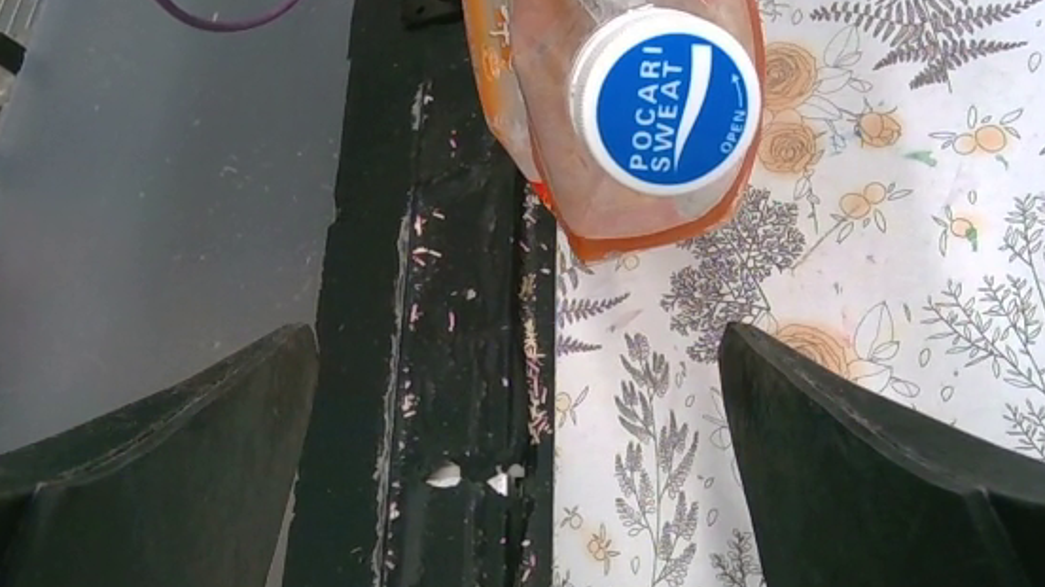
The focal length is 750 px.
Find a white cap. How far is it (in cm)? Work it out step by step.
Location: (665, 86)
Edge pixels: (570, 101), (760, 101)
Apparent size = 760 − 570 = 190 px
Actual size ≈ 3.1 cm
Depth = focal length × actual size ÷ apparent size = 750 × 3.1 ÷ 190 = 12.2 cm
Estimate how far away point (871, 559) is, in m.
0.086
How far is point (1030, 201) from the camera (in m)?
0.296
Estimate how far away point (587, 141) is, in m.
0.122
